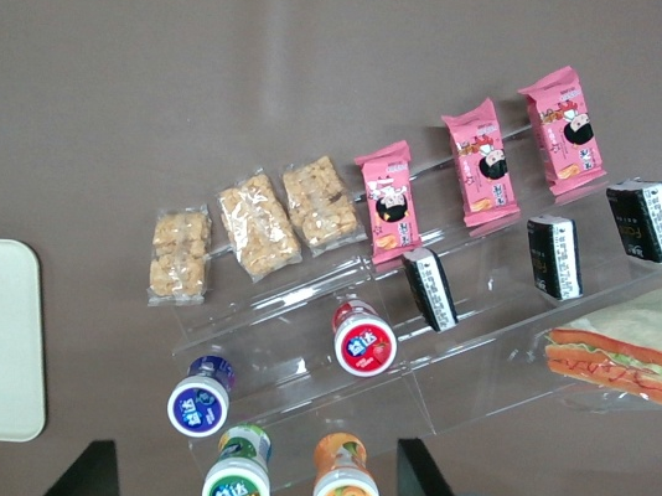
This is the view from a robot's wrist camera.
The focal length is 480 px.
fingertips to the green gum along approach axis (mm): 211
lateral move to align with the green gum (mm): 35 left
